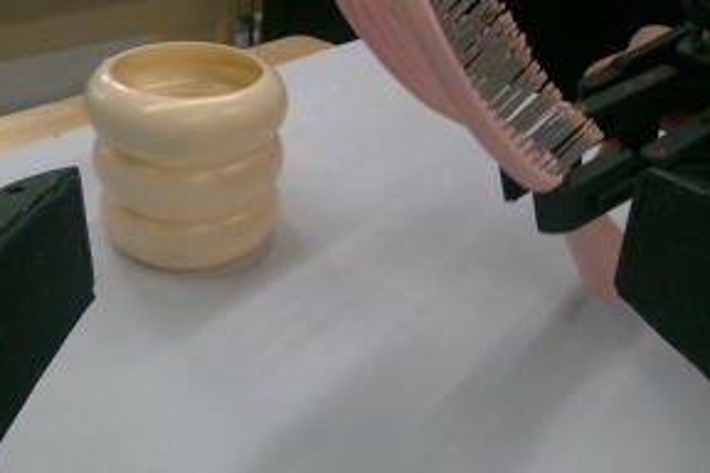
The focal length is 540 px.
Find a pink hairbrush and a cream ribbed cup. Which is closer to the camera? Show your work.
Pink hairbrush: pixel (427, 16), depth ≈ 14.1 cm
Cream ribbed cup: pixel (151, 112), depth ≈ 24.0 cm
Comparison: 14.1 < 24.0
Closer: pink hairbrush
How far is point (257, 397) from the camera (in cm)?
23.1
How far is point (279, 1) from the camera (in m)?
1.523
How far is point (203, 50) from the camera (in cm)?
30.7
